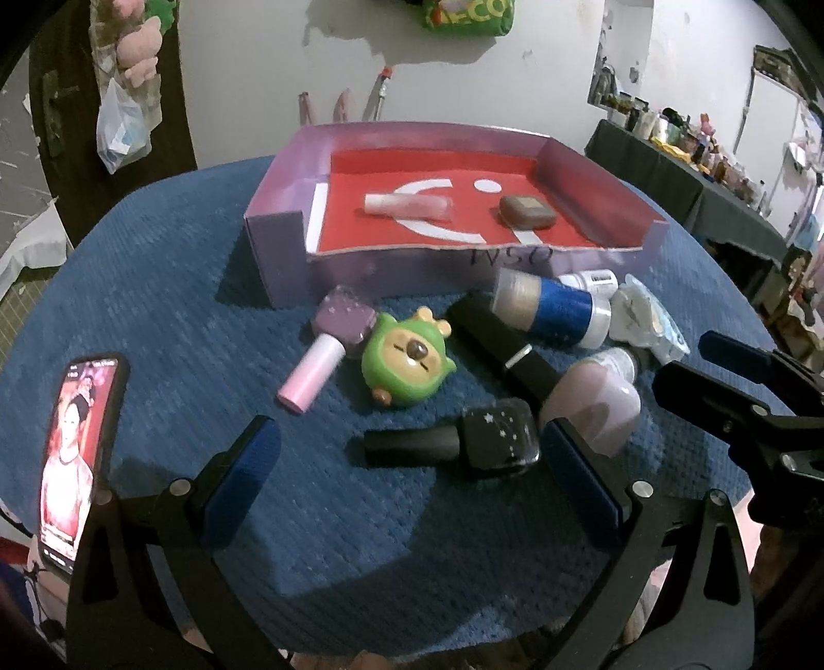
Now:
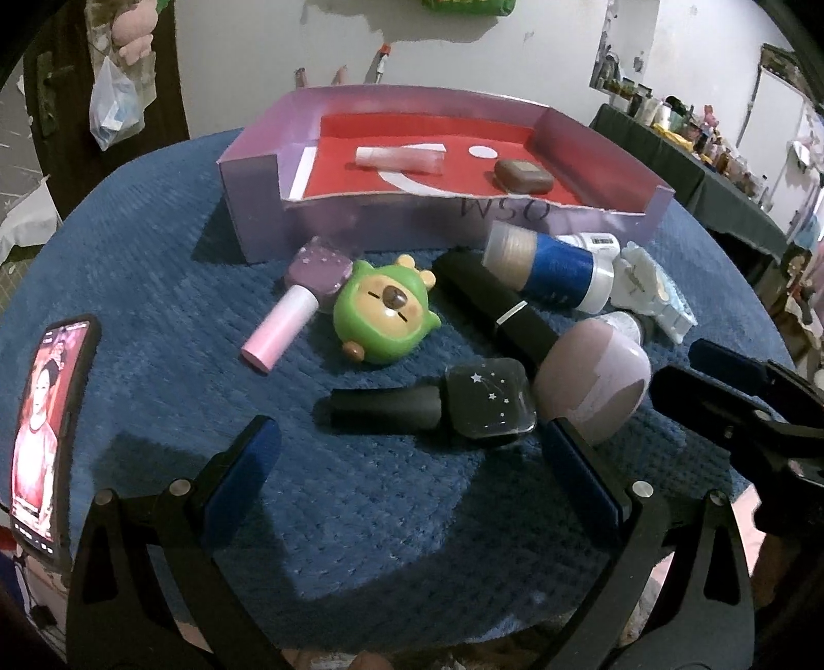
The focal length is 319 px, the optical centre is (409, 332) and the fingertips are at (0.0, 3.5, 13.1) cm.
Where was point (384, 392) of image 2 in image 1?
[409, 431]
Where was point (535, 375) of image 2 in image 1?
[539, 413]
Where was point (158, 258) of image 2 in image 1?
[180, 297]
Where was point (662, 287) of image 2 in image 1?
[657, 320]
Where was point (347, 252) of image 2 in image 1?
[367, 300]
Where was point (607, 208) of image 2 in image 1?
[606, 246]
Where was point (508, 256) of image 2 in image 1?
[514, 303]
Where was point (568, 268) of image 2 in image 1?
[569, 311]
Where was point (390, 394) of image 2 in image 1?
[414, 433]
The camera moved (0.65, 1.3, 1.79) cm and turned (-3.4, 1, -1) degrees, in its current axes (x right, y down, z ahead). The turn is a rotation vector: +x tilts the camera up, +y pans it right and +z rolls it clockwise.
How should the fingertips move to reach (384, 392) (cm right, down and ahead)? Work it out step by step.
In image 1: (409, 431)
Lens distortion: too large to triangulate
Depth ≈ 11.9 cm
Right of the camera = (x - centre x) * depth / focal length = (384 - 409) * 11.9 / 319 = -0.9 cm
Down from the camera = (y - centre y) * depth / focal length = (392 - 332) * 11.9 / 319 = 2.2 cm
From the fingertips = (right, down, depth) - fingertips = (-0.9, 2.2, 11.9) - (0.0, 3.5, 13.1) = (-0.9, -1.3, -1.2) cm
Would closing now pinch that exact spot? maybe
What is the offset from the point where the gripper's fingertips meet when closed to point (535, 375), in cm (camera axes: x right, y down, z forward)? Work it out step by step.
In image 1: (539, 413)
Lens distortion: too large to triangulate
Depth ≈ 13.1 cm
Right of the camera ≈ 5.5 cm
Down from the camera ≈ 1.9 cm
From the fingertips = (right, down, depth) - fingertips = (5.5, 1.9, 13.1) - (0.0, 3.5, 13.1) = (5.5, -1.6, 0.0) cm
Would closing now pinch that exact spot? no
